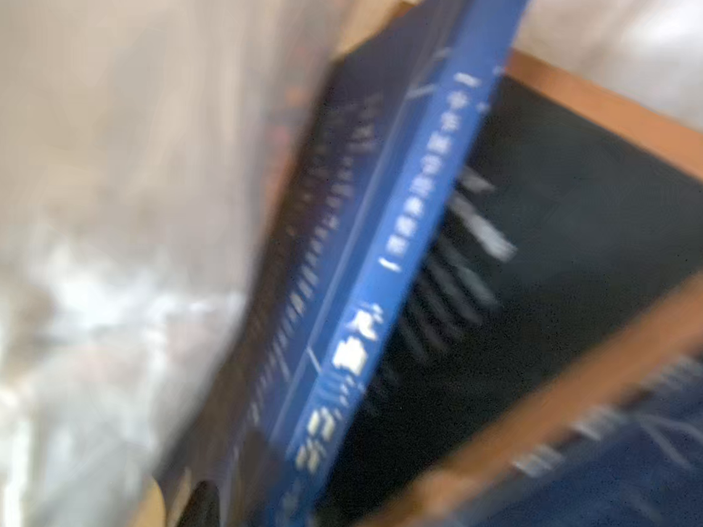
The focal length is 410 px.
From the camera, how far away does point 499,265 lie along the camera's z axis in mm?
109

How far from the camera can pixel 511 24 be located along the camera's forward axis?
8.2cm

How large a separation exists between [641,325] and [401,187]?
0.05 meters

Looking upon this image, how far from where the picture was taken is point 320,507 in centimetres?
8.4

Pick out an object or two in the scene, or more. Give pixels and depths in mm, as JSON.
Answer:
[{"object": "orange-edged dark book", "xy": [569, 266], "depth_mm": 98}, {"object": "blue paperback", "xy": [397, 198], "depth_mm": 83}]

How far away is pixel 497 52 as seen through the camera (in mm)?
82

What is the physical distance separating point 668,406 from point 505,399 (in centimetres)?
2.6

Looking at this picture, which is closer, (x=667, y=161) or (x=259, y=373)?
(x=667, y=161)

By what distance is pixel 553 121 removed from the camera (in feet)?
0.36

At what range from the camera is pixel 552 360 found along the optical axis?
0.311ft

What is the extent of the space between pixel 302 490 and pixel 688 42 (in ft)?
0.50

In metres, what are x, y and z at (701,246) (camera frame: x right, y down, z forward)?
(0.057, -0.002, 0.084)

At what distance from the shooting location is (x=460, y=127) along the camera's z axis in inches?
3.26

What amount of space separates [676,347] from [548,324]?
1.9 centimetres

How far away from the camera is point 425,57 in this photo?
8.9 cm

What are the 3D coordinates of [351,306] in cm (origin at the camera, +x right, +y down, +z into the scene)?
(-0.1, 0.8, 8.5)

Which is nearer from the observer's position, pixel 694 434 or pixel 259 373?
pixel 694 434
